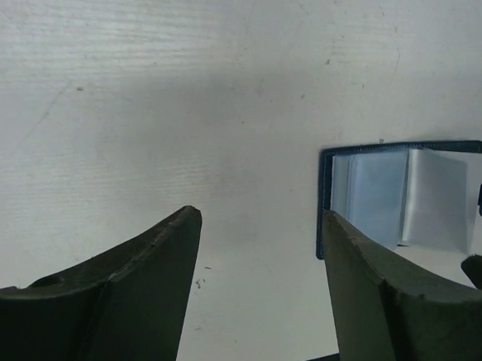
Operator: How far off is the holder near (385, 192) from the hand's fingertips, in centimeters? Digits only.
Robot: 19.7
